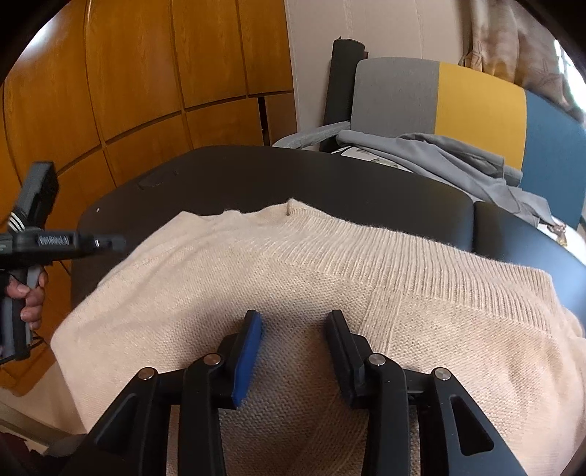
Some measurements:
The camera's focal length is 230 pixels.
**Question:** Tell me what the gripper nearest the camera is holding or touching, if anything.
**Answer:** It isn't clearly holding anything, but its fingers are at or just above the beige knitted fabric.

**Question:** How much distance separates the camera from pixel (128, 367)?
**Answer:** Maybe 9.5 centimetres.

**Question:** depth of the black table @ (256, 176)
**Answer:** 38.4 centimetres from the camera.

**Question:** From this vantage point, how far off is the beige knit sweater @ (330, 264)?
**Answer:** The depth is 14.4 centimetres.

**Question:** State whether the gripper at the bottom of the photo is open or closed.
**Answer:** The gripper is open, with a gap between its two black fingers.

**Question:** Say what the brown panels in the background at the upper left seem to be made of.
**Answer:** Varnished wood

